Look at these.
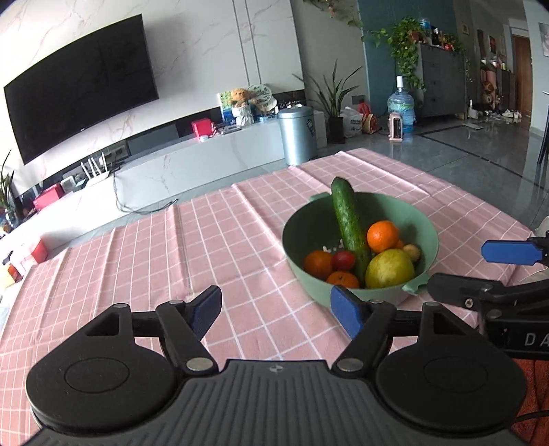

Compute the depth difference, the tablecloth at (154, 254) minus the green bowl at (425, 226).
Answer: ~166 millimeters.
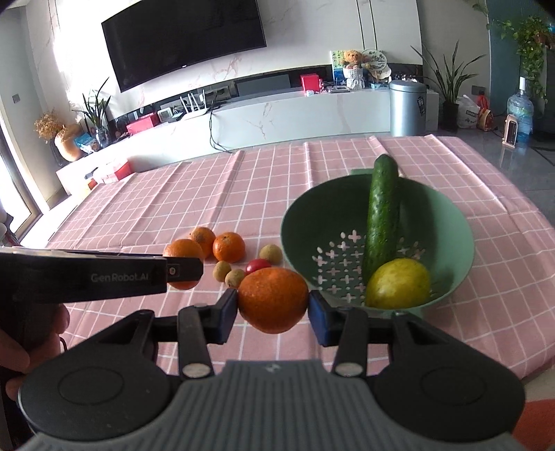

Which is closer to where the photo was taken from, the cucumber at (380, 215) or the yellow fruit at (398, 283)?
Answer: The yellow fruit.
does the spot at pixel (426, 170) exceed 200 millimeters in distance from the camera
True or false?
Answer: True.
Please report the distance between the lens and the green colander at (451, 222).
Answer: ~233 millimeters.
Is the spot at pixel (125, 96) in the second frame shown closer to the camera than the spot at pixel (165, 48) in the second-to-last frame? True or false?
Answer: False.
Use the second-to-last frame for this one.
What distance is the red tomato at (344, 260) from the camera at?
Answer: ~306 millimeters.
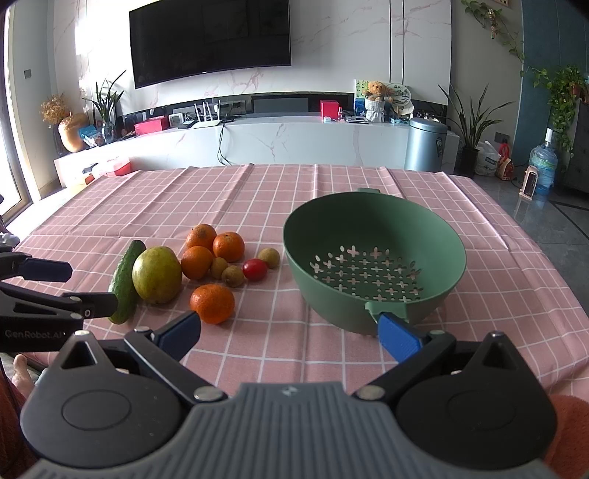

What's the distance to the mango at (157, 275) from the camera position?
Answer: ~277 millimeters.
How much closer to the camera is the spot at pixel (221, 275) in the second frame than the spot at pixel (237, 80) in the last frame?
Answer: 1370 millimeters.
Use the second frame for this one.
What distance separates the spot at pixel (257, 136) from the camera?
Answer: ~1713 millimeters.
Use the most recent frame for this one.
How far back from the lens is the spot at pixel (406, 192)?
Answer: ~534 millimeters.
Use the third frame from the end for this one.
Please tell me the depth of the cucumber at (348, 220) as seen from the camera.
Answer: ~328 millimeters.
